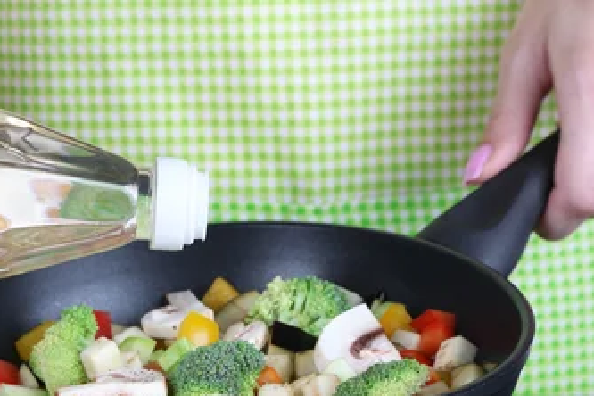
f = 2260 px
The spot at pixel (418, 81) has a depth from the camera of 119.7 centimetres.
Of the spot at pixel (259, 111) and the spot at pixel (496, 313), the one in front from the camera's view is the spot at pixel (496, 313).
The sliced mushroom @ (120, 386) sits 91.7 centimetres from the camera.
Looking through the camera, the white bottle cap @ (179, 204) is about 87.5 centimetres away.
